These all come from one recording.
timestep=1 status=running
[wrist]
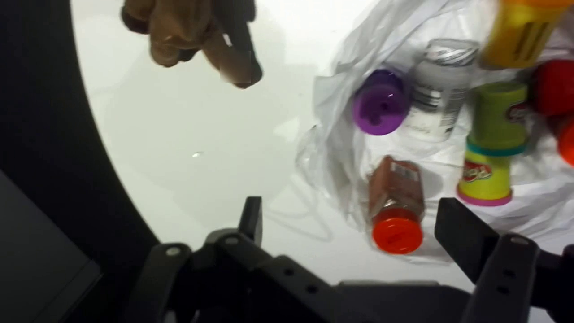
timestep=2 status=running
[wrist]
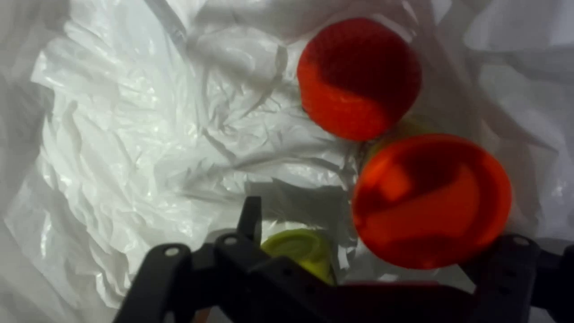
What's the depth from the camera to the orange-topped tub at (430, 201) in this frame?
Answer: 11.4 cm
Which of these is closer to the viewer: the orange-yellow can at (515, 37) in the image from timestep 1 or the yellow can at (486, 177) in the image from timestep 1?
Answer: the orange-yellow can
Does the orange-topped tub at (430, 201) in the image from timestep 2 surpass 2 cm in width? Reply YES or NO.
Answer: YES
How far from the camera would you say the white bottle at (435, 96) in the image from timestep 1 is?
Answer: 28.3 cm
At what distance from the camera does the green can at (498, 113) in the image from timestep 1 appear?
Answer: 28.1 cm
